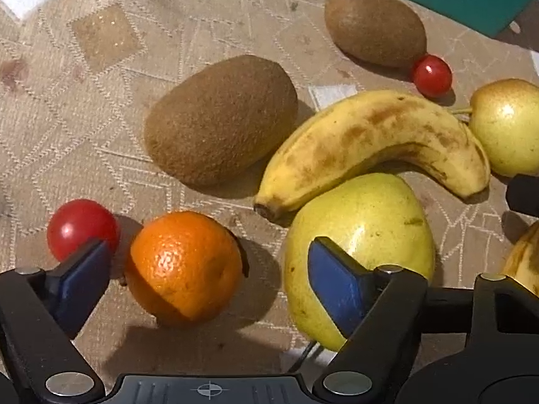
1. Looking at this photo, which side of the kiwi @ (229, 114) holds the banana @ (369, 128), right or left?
right
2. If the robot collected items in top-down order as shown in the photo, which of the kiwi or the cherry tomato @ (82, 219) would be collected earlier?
the kiwi
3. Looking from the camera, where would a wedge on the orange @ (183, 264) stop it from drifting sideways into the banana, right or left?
right
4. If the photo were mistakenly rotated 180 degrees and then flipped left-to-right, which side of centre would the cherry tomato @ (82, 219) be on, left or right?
left
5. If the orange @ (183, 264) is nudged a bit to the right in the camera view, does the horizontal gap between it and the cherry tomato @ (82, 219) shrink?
no
